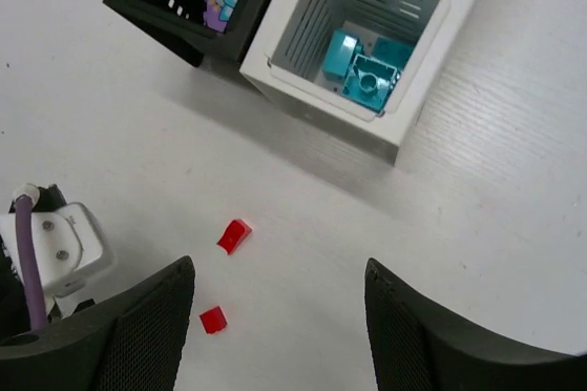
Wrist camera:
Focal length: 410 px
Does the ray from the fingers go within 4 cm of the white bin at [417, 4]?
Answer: no
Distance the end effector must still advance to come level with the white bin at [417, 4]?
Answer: Around 0.180 m to go.
